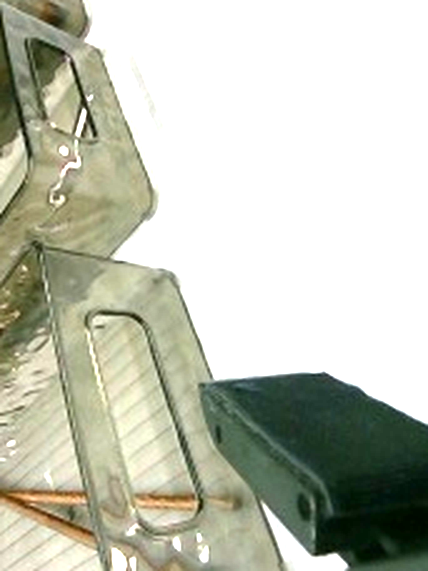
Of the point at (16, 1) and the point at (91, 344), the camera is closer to the point at (91, 344).
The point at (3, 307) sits 25.5 centimeters from the camera.
